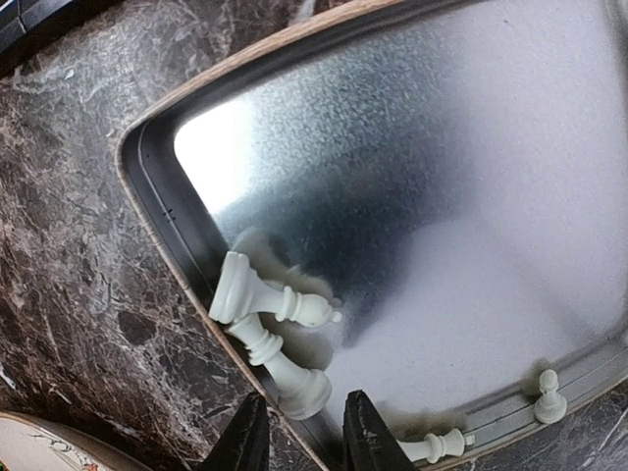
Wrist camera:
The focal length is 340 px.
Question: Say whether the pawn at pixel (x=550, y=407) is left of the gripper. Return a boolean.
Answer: false

